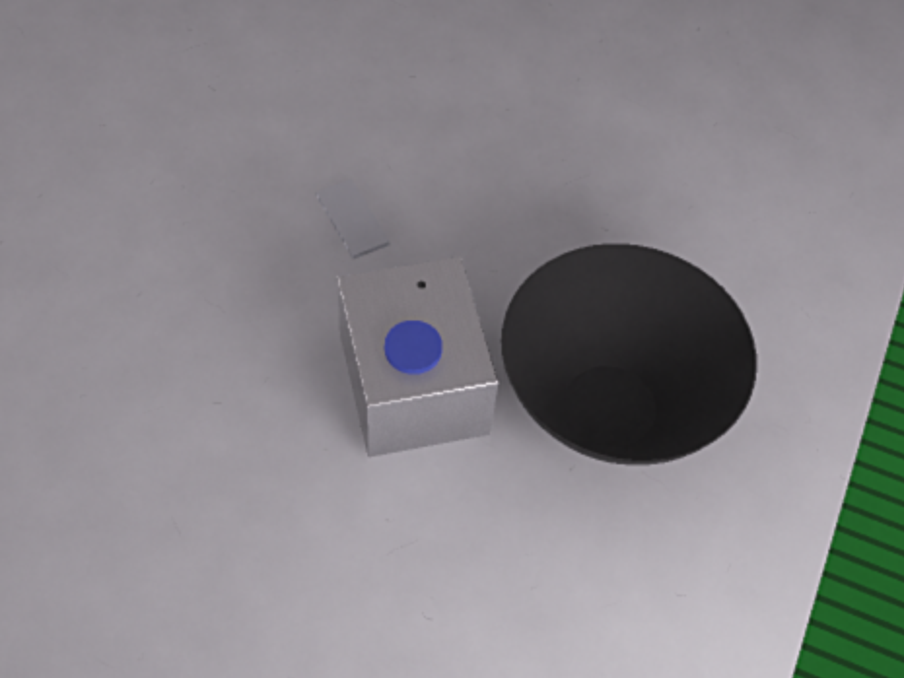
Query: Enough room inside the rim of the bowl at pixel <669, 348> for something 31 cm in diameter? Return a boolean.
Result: False
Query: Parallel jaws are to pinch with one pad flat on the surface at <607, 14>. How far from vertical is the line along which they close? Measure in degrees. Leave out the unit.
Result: 0
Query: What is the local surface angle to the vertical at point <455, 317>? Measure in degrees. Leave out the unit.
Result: 90
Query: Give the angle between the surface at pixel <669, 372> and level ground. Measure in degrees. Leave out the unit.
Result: 52
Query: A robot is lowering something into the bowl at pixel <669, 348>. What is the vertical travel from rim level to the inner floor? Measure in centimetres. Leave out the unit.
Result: 8
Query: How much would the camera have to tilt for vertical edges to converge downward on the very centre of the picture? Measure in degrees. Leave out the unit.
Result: 32
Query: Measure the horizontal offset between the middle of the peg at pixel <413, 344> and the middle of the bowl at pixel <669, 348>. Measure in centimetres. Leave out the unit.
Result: 14
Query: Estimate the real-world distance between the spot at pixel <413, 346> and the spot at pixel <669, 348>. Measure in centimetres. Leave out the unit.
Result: 20
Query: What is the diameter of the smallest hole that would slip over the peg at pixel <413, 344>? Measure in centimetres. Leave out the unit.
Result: 4
